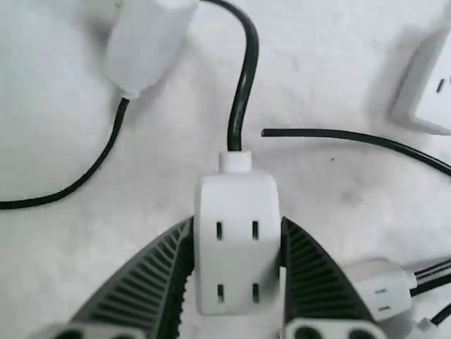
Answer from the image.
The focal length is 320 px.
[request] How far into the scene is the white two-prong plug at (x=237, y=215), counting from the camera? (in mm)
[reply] 113 millimetres
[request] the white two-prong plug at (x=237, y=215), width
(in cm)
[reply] 3.1 centimetres
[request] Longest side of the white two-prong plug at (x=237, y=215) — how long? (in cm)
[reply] 5.8 centimetres
